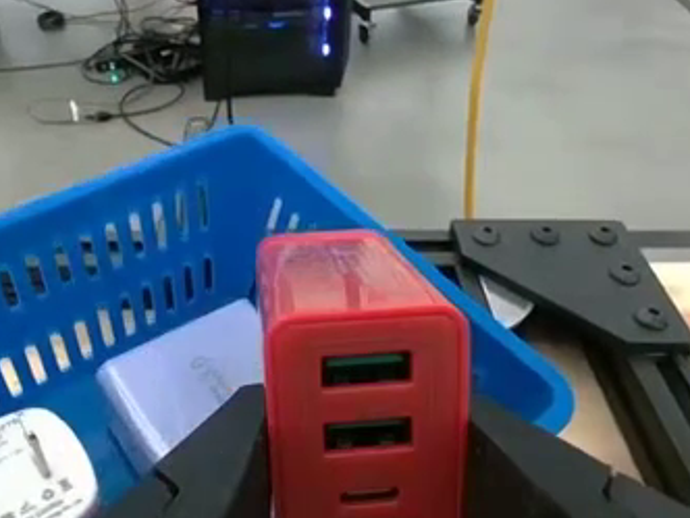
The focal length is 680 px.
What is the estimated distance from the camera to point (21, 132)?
1976 mm

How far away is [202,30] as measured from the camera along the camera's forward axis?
211.2 centimetres

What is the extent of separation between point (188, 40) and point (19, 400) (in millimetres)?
2373

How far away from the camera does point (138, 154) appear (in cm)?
190.1

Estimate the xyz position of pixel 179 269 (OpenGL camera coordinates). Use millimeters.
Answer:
(-50, -3, -199)

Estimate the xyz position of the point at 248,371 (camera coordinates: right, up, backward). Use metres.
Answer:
(-0.025, -0.028, -0.166)

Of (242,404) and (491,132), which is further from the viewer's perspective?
(491,132)

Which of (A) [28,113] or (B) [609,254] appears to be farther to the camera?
(A) [28,113]

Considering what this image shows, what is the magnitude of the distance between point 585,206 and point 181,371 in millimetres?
1760

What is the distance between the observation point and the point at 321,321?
84 millimetres

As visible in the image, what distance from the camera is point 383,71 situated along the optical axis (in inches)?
94.80

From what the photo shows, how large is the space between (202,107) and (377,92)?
0.575 metres

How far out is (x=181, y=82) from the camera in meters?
2.290

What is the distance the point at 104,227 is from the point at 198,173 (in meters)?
0.032

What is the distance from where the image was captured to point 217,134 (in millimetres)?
198

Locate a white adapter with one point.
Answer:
(9,473)

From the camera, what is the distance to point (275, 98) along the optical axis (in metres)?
2.212

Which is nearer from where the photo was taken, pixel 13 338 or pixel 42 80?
pixel 13 338
